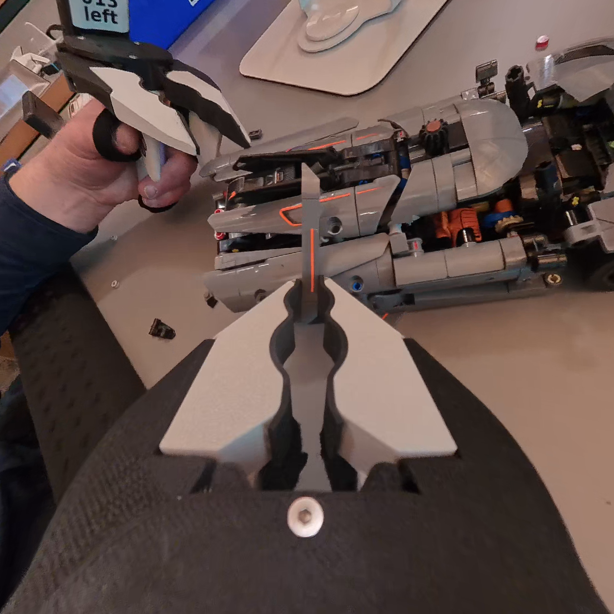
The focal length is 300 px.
Prompt: Can you measure the grey brick-built car at pixel (416,222) to the pale grey table at pixel (493,377)?
Response: 9.4 cm

Prompt: From where this photo was taken, how far away is the pale grey table at pixel (493,377)?
Response: 16.2 cm

Prompt: How far away from the viewer does the point at (474,22) sit?
Response: 26.2 cm

